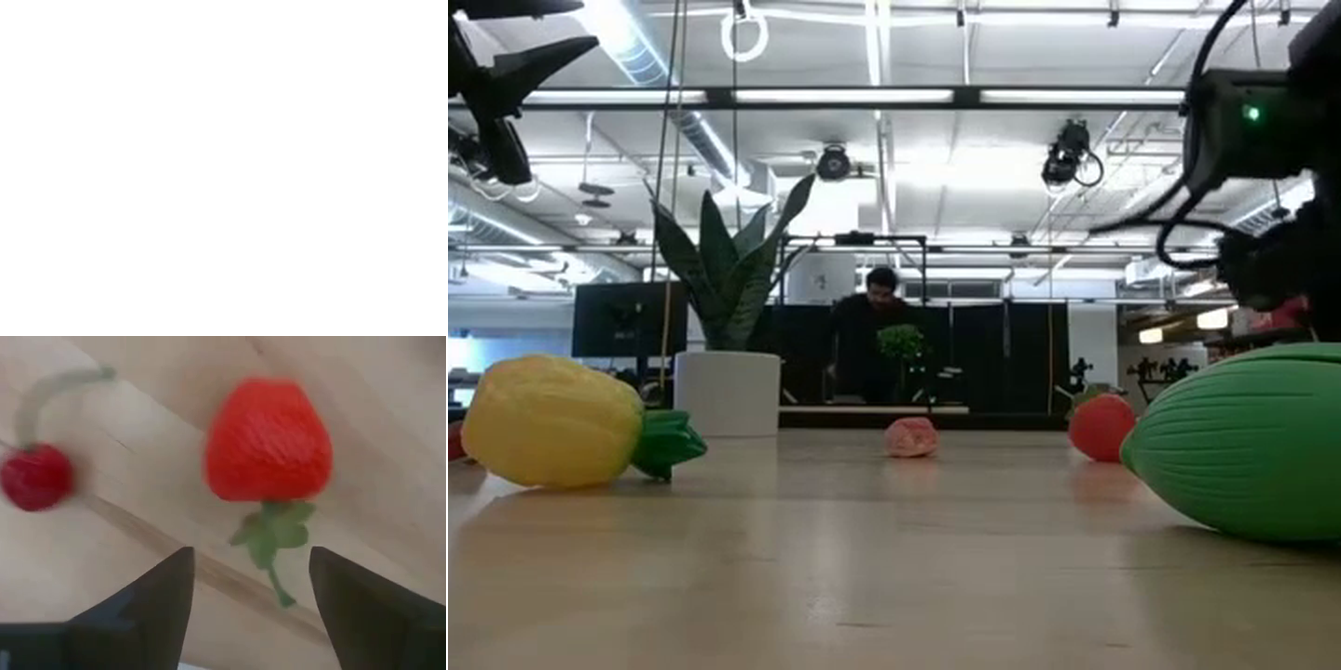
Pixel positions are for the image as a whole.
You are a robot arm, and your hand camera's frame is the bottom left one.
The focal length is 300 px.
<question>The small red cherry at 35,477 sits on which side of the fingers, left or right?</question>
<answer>Hmm, left.</answer>
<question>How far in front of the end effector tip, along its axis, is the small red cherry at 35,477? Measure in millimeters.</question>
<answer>I'd say 8 millimeters.</answer>
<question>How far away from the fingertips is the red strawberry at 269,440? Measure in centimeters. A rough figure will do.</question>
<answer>My estimate: 4 centimeters.</answer>
